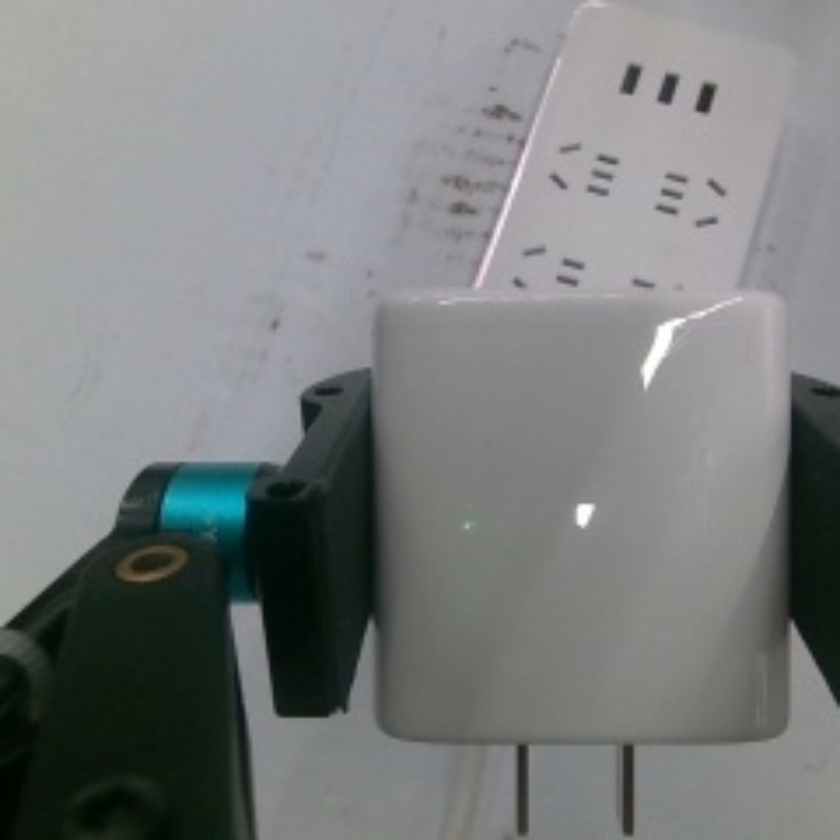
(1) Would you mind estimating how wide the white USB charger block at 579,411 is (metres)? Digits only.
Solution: 0.047
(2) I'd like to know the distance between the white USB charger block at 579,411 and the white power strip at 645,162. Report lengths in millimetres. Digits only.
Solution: 208
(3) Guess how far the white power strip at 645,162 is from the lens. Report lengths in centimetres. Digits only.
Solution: 27.0
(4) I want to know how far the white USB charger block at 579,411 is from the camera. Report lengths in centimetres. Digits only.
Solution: 8.8
